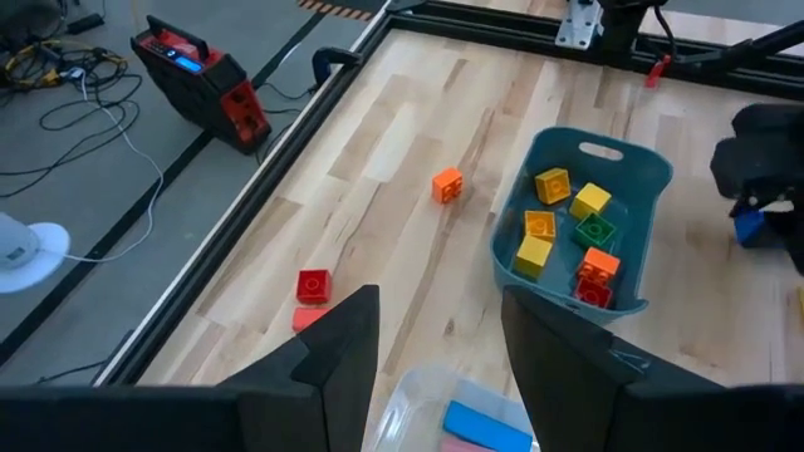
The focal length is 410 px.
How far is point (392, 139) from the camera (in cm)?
57.3
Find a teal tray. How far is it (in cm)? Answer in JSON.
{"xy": [632, 173], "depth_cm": 45.4}
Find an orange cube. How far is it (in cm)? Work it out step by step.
Position in the image: (447, 182)
Edge pixels: (447, 168), (447, 202)
Span in the image = 202 - 168 = 34 px
Actual span ≈ 4.1 cm
Distance = focal length × actual span / span in the image = 410 × 4.1 / 34 = 49.4 cm
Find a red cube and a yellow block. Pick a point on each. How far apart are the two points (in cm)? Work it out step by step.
Red cube: pixel (314, 288), depth ≈ 43.5 cm
Yellow block: pixel (591, 201), depth ≈ 45.5 cm
Difference in the image plane ≈ 31.9 cm
Depth difference = 45.5 - 43.5 = 2.0 cm
Distance = √(difference in the image plane² + depth difference²) = √(31.9² + 2.0²) = 32.0 cm
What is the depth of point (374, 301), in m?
0.097
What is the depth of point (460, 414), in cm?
36.1
